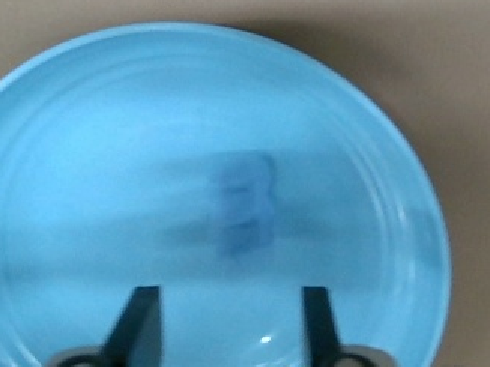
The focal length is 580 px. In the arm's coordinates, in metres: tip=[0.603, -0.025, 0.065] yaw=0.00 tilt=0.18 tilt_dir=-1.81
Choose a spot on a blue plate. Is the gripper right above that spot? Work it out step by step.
Blue plate: pixel (196, 160)
Where the gripper would land: (246, 216)
Offset right in the image ~ -0.018 m
Offset up in the image ~ 0.024 m
Image right, in the arm's axes = (cos(yaw), sin(yaw)) = (cos(0.00), sin(0.00)) = (1.000, 0.000)
Image up, in the arm's axes = (-sin(yaw), cos(yaw)) = (0.000, 1.000)
Move = offset right * image right + offset up * image up = -0.018 * (1.000, 0.000) + 0.024 * (0.000, 1.000) = (-0.018, 0.024) m
Goal = tip + move = (0.603, -0.025) + (-0.018, 0.024) = (0.585, -0.001) m
Distance to move = sqrt((-0.018)**2 + 0.024**2) = 0.030 m
Lined up (within 0.02 m)? 0.030 >= 0.02, so no
